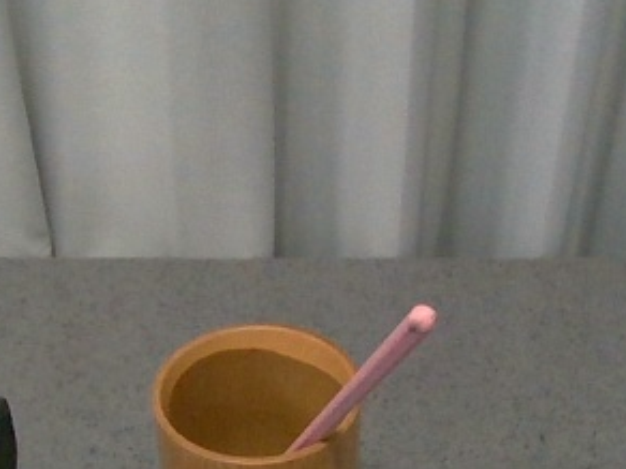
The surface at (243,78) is 14.3 centimeters above the work surface.
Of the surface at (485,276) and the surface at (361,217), the surface at (485,276) is lower.
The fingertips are 28.6 centimeters off the work surface.
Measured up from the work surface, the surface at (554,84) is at 13.6 centimeters.
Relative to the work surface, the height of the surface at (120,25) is 17.9 centimeters.
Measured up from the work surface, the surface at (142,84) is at 14.0 centimeters.
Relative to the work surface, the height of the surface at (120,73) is 14.4 centimeters.
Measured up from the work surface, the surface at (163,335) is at 0.0 centimeters.
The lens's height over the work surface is 35.6 centimeters.
